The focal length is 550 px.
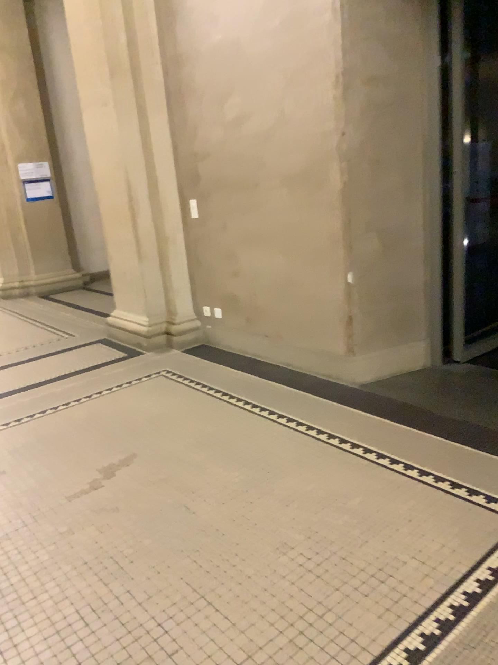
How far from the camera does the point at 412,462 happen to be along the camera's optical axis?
2.63m

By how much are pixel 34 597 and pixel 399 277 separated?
2723 millimetres

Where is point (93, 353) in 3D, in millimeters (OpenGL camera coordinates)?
(-1326, -241, -4758)

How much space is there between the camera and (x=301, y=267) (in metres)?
3.71

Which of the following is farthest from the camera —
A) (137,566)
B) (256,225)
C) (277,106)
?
(256,225)

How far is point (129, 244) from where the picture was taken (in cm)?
482

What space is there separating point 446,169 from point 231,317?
1.93 meters

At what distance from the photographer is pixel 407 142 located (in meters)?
3.42

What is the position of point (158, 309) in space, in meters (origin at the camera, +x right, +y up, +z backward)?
(-0.78, 0.14, -4.85)

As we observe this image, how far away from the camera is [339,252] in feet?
11.2

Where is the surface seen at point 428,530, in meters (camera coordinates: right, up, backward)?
(0.69, -0.79, -2.13)

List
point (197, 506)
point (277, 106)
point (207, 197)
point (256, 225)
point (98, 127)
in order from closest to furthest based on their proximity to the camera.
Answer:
1. point (197, 506)
2. point (277, 106)
3. point (256, 225)
4. point (207, 197)
5. point (98, 127)

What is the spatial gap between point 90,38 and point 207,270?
202cm

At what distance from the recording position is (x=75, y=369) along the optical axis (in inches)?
174

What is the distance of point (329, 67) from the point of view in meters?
3.17

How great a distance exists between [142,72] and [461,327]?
3065 mm

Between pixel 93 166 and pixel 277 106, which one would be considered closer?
pixel 277 106

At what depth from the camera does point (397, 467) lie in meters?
2.60

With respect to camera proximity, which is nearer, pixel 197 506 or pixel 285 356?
pixel 197 506

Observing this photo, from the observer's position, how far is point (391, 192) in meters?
3.45

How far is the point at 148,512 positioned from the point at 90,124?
135 inches

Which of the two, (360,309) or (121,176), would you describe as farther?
(121,176)

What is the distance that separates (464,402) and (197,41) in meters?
3.04
